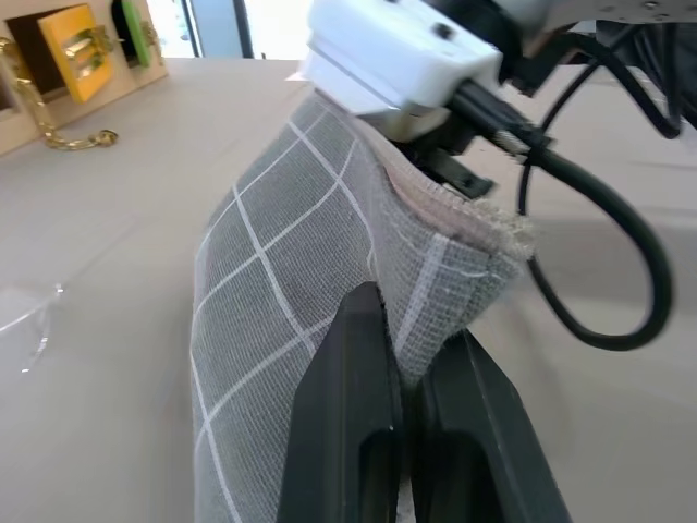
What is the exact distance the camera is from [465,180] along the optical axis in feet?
0.55

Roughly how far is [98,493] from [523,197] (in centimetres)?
24.4

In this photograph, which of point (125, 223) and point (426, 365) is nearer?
point (426, 365)

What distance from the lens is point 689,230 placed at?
23.6 cm

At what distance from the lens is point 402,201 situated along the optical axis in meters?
0.07

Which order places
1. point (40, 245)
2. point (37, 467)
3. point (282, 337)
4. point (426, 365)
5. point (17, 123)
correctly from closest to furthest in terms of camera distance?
point (426, 365), point (282, 337), point (37, 467), point (40, 245), point (17, 123)

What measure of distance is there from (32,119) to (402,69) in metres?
0.45

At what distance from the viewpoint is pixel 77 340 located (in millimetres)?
203

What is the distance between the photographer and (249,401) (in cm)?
10.3

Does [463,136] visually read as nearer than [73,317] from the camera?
Yes

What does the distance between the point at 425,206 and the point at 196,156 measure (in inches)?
13.56

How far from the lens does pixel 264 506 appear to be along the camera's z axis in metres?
0.09

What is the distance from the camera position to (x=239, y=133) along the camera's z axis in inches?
15.88

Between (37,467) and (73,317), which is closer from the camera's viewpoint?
(37,467)

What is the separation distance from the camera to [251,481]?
3.59 inches

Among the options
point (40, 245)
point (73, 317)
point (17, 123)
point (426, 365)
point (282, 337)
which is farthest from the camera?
point (17, 123)

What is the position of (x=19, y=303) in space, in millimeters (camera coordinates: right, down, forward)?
(-174, 21, 227)

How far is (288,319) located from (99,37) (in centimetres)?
50.9

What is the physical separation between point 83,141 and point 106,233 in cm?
18.3

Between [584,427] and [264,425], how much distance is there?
0.12 meters

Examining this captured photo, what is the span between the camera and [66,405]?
17.3cm

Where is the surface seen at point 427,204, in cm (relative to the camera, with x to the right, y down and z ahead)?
(1.2, -0.9, 6.4)

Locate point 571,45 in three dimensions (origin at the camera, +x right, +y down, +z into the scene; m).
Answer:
(0.091, -0.089, 0.172)
